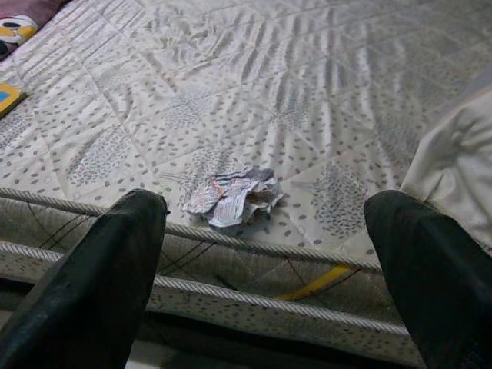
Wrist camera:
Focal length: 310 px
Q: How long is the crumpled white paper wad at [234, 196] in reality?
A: 4.2 inches.
